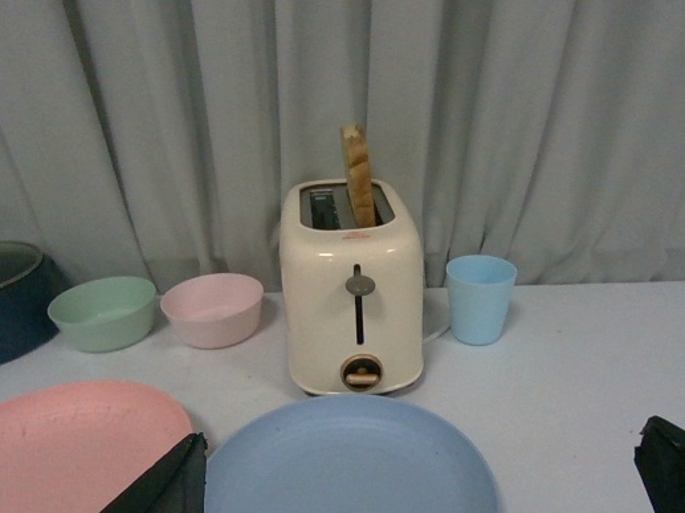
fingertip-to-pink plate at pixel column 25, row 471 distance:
0.450 m
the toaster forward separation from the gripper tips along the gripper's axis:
0.315 m
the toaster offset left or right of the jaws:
0.013 m to the left
